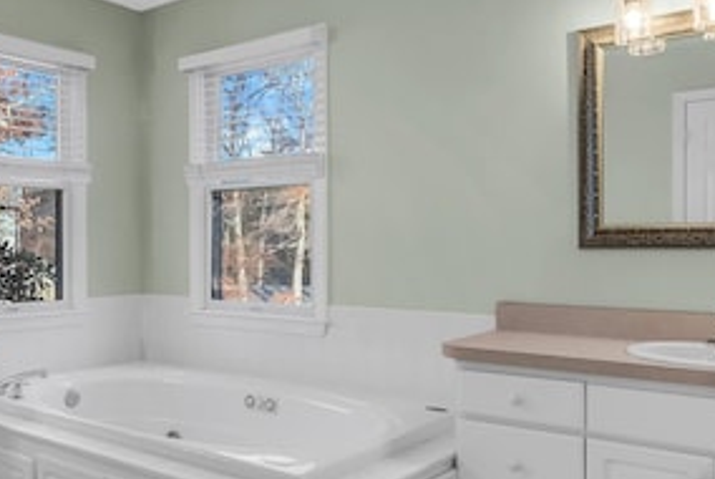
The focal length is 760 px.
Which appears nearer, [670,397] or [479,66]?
[670,397]

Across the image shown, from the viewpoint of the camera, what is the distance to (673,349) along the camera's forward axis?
2568 millimetres

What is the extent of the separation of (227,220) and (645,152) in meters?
1.93

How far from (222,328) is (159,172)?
0.95 meters

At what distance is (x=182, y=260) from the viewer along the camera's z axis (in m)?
3.88

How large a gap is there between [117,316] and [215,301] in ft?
1.81

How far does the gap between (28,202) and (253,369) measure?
1.38 m

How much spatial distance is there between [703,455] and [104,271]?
9.10ft

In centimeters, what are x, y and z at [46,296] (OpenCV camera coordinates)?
(-157, 29, 358)

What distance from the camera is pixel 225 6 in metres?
3.74

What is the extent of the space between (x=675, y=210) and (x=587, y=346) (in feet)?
1.83

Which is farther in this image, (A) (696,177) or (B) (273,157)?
(B) (273,157)

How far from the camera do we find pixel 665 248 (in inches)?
108

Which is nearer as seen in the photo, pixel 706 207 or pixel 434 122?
pixel 706 207

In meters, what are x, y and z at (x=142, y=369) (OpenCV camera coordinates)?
(-1.08, 0.65, 3.61)

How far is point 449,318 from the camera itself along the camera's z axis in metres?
3.10

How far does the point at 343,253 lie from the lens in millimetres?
3374

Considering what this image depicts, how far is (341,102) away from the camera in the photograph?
11.2ft

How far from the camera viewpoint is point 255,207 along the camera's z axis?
12.2 ft

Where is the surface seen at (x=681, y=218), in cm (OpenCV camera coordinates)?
(103, -7, 272)

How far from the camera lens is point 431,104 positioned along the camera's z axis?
125 inches

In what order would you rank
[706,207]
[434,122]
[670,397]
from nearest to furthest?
[670,397] < [706,207] < [434,122]

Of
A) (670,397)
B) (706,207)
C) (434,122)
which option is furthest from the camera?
(434,122)
